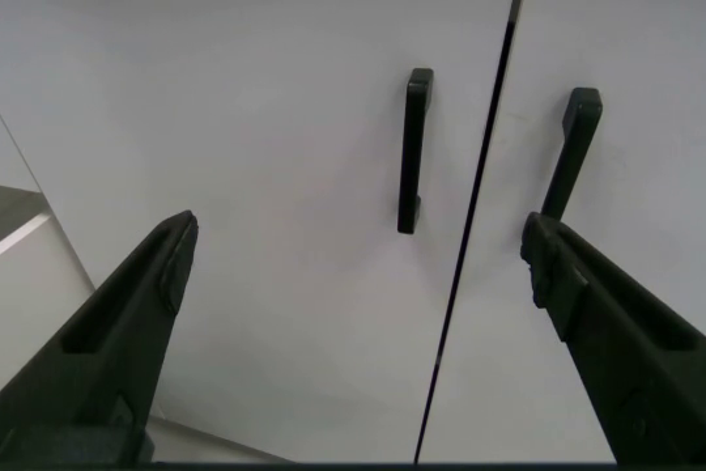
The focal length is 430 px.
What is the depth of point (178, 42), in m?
0.261
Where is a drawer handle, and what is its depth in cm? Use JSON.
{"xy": [420, 84], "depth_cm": 21.5}
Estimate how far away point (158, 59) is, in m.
0.272
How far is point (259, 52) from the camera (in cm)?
25.0
